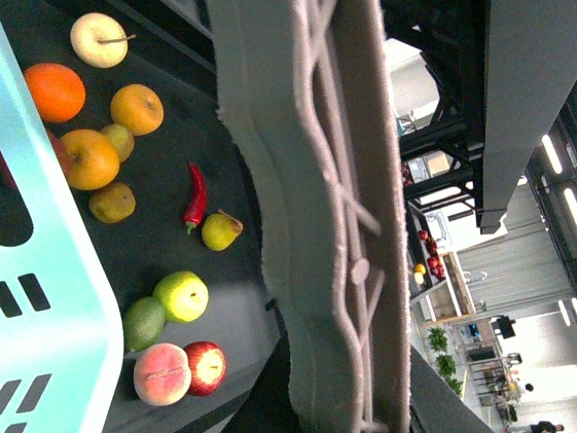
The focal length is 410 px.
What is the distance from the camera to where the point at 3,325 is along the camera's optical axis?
235 mm

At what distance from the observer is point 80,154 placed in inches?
21.11

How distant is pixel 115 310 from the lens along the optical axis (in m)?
0.233

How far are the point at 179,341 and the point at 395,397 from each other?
656mm

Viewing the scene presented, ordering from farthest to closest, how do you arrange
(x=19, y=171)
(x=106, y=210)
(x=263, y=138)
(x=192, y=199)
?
1. (x=192, y=199)
2. (x=106, y=210)
3. (x=19, y=171)
4. (x=263, y=138)

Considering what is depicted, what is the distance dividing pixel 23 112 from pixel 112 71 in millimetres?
584

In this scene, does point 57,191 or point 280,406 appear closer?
point 280,406

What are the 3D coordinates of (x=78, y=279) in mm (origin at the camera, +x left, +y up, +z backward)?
(115, -34, -226)

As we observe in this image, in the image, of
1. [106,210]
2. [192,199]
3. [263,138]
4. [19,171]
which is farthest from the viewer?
[192,199]

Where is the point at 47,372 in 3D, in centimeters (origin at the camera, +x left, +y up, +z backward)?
(13.0, -8.4, -22.1)

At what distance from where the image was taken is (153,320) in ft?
1.918

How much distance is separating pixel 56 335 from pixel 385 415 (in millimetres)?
227

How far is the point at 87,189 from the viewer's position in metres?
0.562

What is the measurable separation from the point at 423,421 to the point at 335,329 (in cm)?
2.1

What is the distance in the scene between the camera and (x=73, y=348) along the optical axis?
22.8cm

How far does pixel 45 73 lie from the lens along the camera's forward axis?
1.743ft

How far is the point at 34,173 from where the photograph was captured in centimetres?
20.7

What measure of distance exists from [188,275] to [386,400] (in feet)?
2.025

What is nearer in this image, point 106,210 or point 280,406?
point 280,406

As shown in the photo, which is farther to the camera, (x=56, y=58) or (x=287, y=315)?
(x=56, y=58)

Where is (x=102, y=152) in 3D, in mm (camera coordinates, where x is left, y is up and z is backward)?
(248, 85, -553)

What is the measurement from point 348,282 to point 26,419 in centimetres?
21.5

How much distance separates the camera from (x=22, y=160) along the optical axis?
20.6 centimetres
